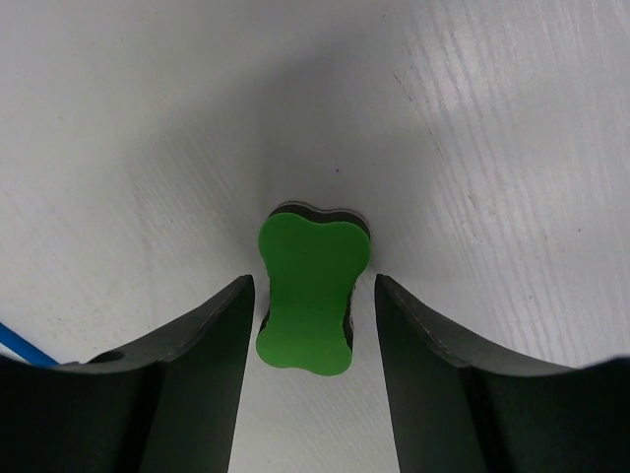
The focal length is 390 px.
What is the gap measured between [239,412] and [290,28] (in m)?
0.182

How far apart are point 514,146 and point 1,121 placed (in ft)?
0.629

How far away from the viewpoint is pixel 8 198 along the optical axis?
16.5 centimetres

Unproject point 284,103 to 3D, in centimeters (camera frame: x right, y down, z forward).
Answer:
(-1.1, -4.7, 13.2)

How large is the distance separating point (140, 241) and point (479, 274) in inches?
5.56

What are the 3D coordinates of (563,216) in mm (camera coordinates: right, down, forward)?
(88, -9, 135)

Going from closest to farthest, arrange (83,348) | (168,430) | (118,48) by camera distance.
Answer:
(168,430) → (118,48) → (83,348)

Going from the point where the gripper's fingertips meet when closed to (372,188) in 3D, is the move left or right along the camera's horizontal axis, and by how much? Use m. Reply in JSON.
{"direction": "right", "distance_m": 0.022}

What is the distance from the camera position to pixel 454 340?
8.6 centimetres

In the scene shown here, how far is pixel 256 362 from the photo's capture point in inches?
7.32

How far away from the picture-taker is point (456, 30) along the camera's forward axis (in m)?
0.115

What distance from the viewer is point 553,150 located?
12.6 centimetres

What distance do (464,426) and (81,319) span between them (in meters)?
0.191

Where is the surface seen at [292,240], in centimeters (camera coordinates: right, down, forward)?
(-0.8, 0.0, 13.6)

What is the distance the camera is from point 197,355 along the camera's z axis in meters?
0.086

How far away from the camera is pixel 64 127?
0.482 feet

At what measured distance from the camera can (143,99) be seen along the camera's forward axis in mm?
138

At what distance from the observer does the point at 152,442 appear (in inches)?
2.56

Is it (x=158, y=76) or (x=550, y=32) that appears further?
(x=158, y=76)

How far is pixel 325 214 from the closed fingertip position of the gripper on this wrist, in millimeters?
29

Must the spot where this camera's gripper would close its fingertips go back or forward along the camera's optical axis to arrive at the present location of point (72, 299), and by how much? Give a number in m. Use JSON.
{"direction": "forward", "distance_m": 0.035}

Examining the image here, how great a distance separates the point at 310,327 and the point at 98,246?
10.1cm

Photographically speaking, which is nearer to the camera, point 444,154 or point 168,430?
point 168,430

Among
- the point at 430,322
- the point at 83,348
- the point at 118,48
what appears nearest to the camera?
the point at 430,322

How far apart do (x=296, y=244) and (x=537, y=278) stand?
0.308ft

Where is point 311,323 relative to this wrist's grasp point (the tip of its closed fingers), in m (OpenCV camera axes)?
(0.000, 0.014, 0.001)
